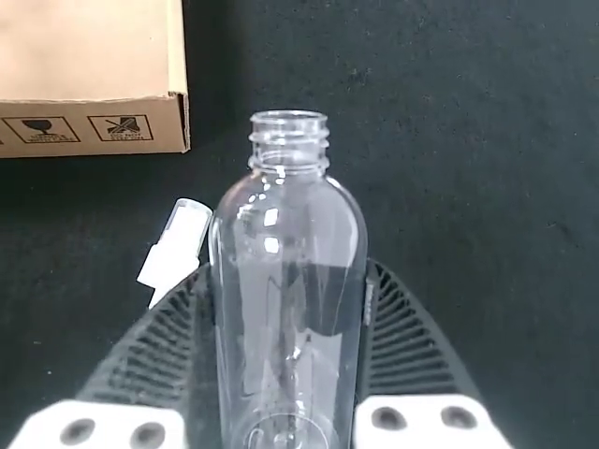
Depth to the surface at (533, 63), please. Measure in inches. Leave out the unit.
10.3
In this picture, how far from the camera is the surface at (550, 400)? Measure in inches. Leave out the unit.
8.4
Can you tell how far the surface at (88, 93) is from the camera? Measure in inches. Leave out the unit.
8.3
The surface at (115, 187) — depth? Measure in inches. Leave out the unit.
8.0
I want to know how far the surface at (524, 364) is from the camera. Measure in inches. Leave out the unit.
8.5
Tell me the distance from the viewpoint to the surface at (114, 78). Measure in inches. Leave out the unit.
8.4
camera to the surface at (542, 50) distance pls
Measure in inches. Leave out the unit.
10.4
